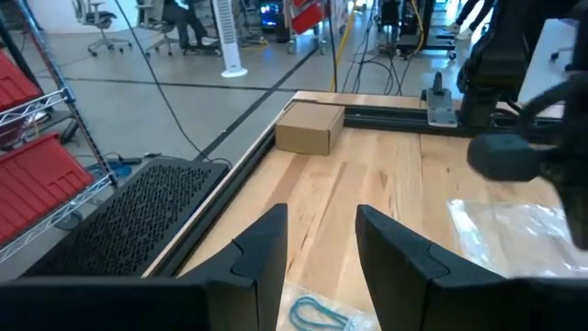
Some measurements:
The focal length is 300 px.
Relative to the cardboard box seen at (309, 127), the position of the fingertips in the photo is lower.
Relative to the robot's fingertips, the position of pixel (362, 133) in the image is higher.
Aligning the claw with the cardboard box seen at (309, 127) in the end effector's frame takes 11 millimetres to the right and 56 millimetres down.
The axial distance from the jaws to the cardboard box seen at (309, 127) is 423 millimetres.
